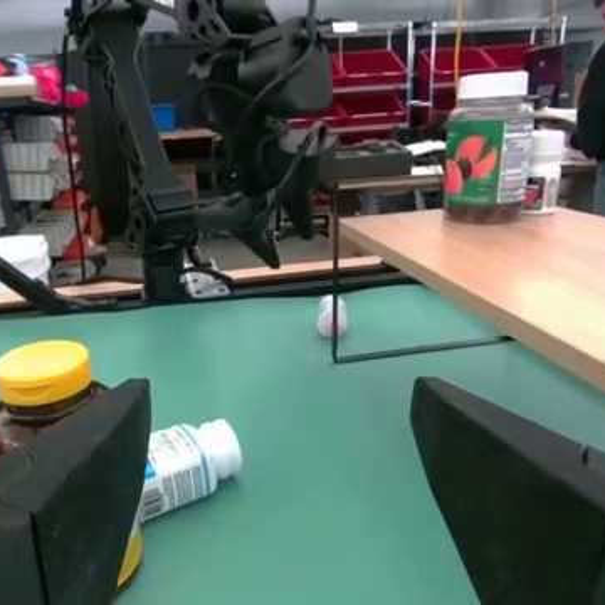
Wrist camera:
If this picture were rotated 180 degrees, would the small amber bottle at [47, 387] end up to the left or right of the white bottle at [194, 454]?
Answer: right
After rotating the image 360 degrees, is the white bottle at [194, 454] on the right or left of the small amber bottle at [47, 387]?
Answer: right
